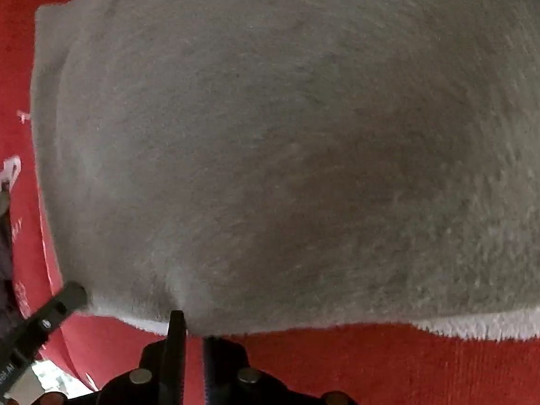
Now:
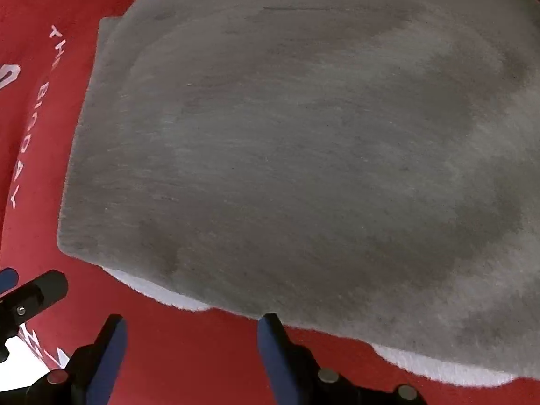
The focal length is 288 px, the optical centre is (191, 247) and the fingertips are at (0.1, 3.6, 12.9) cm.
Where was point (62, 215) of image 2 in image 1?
[61, 274]
